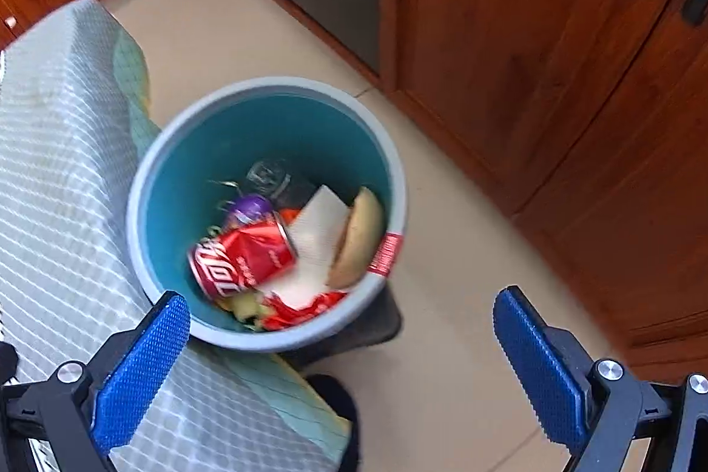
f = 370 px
The can at (233, 262) is approximately 6 cm in width.
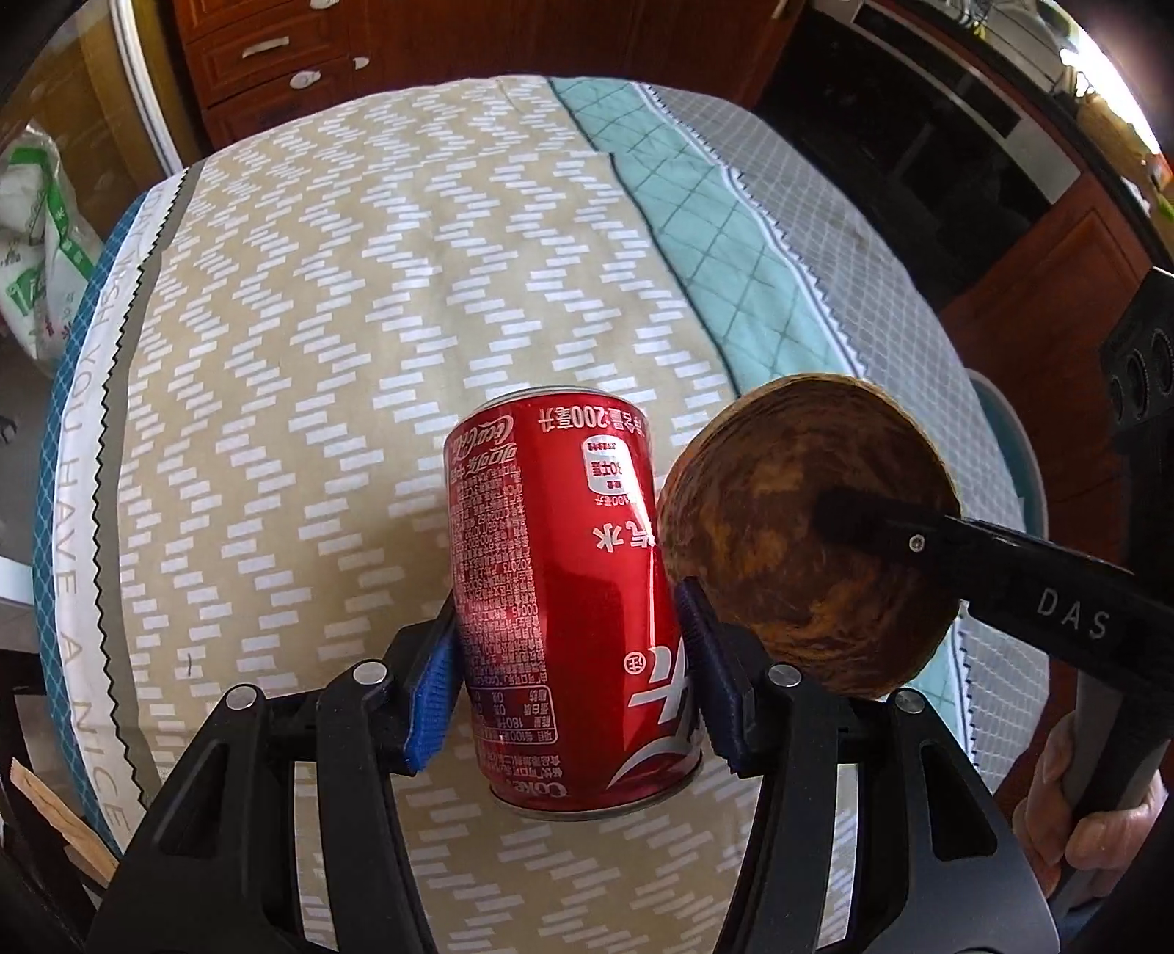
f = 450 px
The red cola can is approximately 4 cm in width.
